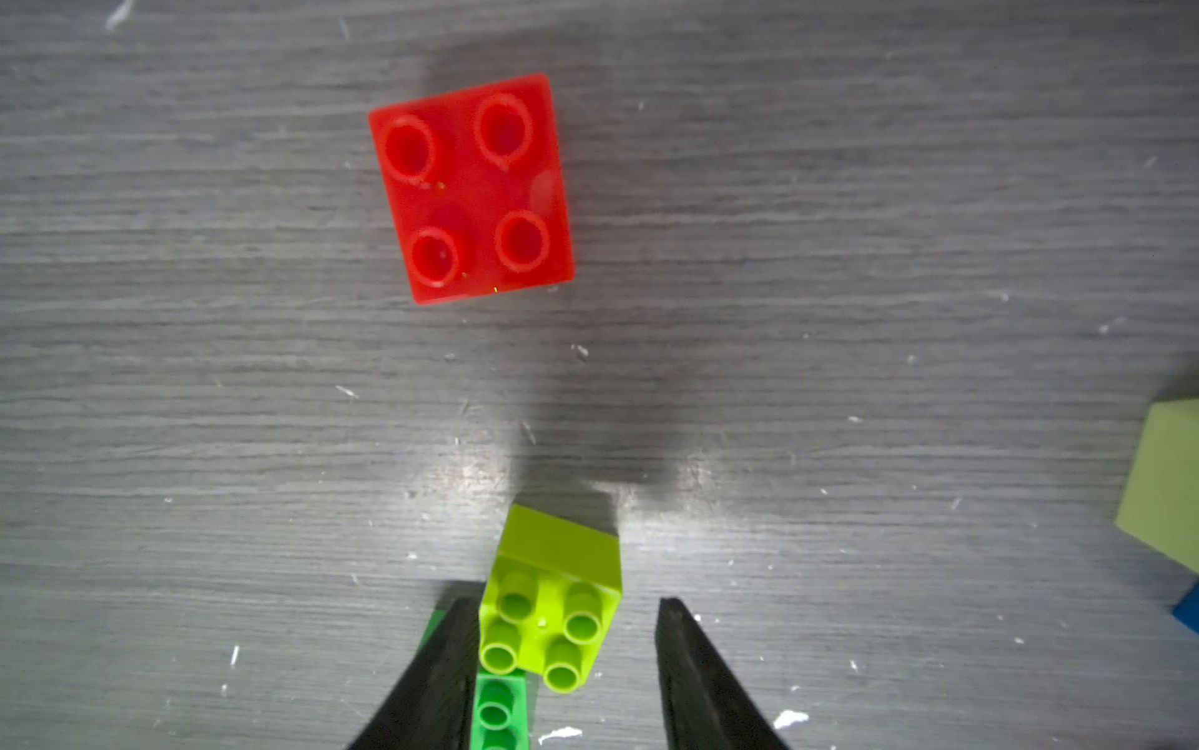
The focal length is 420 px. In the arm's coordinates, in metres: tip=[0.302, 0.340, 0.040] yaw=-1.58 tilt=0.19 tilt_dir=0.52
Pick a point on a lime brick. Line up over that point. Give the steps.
Lime brick: at (551, 618)
Going straight down, the gripper lands at: (584, 597)
Error right in the image ≈ -0.008 m
Error up in the image ≈ -0.006 m
Image right, in the arm's axes = (cos(yaw), sin(yaw)) = (cos(-1.58), sin(-1.58)) = (-0.009, -1.000)
Image up, in the arm's axes = (-sin(yaw), cos(yaw)) = (1.000, -0.009)
Move = error right · image right + error up · image up = -0.008 · (-0.009, -1.000) + (-0.006) · (1.000, -0.009) = (-0.006, 0.008) m
Goal = tip + move = (0.302, 0.340) + (-0.006, 0.008) = (0.296, 0.348) m
Distance to move = √((-0.006)² + 0.008²) = 0.010 m
Already lined up (within 0.02 m)? 0.010 < 0.02, so yes
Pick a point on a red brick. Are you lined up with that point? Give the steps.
Red brick: at (472, 189)
Going straight down, the gripper lands at: (584, 597)
Error right in the image ≈ -0.021 m
Error up in the image ≈ 0.084 m
Image right, in the arm's axes = (cos(yaw), sin(yaw)) = (cos(-1.58), sin(-1.58)) = (-0.009, -1.000)
Image up, in the arm's axes = (-sin(yaw), cos(yaw)) = (1.000, -0.009)
Move = error right · image right + error up · image up = -0.021 · (-0.009, -1.000) + 0.084 · (1.000, -0.009) = (0.084, 0.020) m
Goal = tip + move = (0.302, 0.340) + (0.084, 0.020) = (0.386, 0.360) m
Distance to move = √(0.084² + 0.020²) = 0.086 m
Lined up (within 0.02 m)? 0.086 ≥ 0.02, so no
